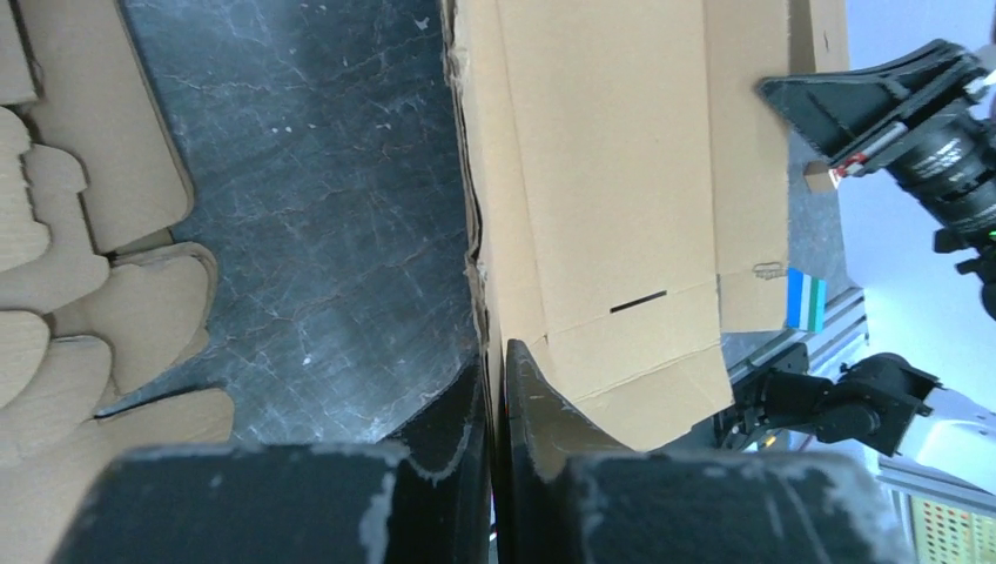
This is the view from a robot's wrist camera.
- the cardboard at (x=94, y=114) left-right relation to gripper: left
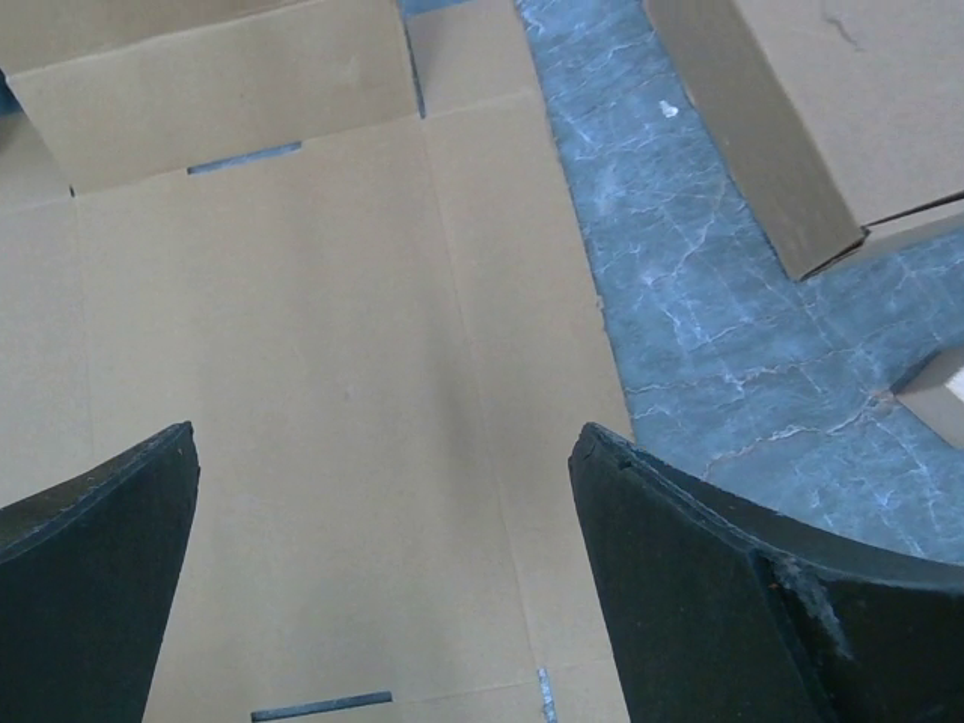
- the smaller brown cardboard box at (x=860, y=97) left-right relation to gripper: right
